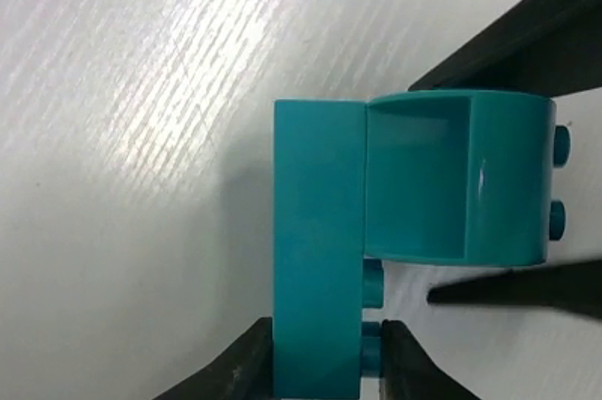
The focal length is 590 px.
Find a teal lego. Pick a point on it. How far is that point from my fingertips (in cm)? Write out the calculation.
Where the fingertips would meet: at (328, 331), depth ~ 14.9 cm
Teal lego: at (423, 176), depth ~ 11.2 cm
Ahead = object depth - fingertip depth = 11.2 - 14.9 = -3.7 cm
Right of the fingertips ~ 2.0 cm
Down from the fingertips ~ -3.4 cm
Total distance = sqrt(ahead**2 + right**2 + down**2) = sqrt((-3.7)**2 + 2.0**2 + (-3.4)**2) = 5.4 cm
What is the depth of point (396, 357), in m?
0.114
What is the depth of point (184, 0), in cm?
15.7
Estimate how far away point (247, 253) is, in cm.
16.9
